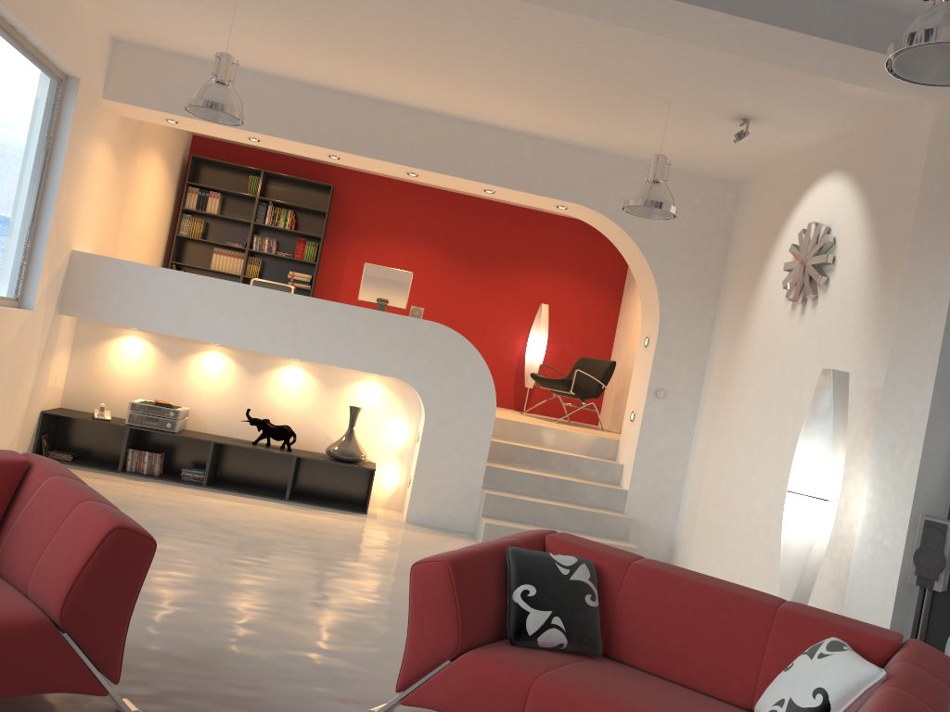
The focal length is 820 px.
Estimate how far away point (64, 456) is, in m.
6.911
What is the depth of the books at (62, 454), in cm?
691.7
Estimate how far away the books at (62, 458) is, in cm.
691.8
